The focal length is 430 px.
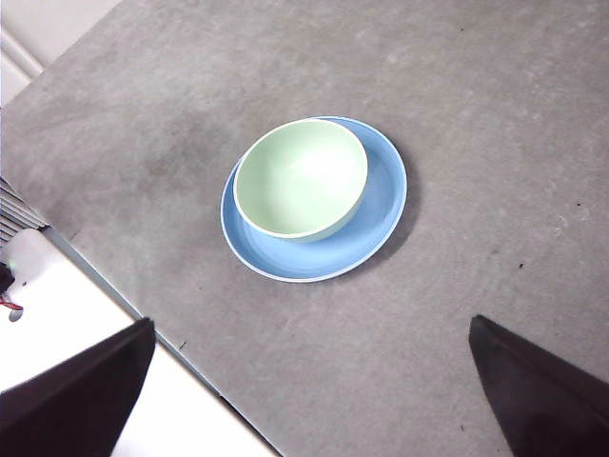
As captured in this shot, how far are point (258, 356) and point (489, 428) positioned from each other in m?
0.206

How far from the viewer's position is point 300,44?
0.594m

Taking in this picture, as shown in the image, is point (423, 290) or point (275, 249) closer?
point (423, 290)

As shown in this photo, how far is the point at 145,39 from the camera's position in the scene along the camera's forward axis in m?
0.690

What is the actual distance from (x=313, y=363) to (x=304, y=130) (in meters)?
0.236

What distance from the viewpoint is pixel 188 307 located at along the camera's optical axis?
452mm

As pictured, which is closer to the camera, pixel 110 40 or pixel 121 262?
pixel 121 262

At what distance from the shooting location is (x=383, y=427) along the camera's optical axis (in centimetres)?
35.4

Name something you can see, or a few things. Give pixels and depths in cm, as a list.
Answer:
- green bowl (300, 180): 47.7 cm
- blue plate (381, 214): 43.6 cm

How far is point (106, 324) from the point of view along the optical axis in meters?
0.467

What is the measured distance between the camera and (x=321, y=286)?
0.425 m

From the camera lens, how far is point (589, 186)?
402 mm

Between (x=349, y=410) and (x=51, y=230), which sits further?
(x=51, y=230)

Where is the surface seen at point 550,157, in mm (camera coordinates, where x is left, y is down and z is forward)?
(-235, -69, 425)

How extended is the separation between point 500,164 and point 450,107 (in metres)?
0.092

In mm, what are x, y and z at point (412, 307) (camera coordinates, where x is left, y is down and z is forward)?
(-91, 74, 391)

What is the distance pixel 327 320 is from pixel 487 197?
0.645 feet

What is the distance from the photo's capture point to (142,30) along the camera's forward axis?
703 millimetres
